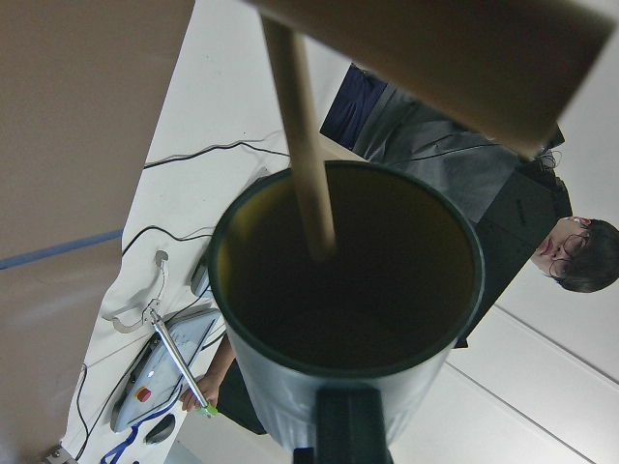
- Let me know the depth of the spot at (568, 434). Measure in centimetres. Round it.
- about 218 centimetres
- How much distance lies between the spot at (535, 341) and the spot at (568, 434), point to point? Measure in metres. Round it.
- about 0.50 metres
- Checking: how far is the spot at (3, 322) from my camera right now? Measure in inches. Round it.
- about 16 inches
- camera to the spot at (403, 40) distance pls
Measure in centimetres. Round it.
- about 8 centimetres
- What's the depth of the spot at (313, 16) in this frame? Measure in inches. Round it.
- about 3 inches
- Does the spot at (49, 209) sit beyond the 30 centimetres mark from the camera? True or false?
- true
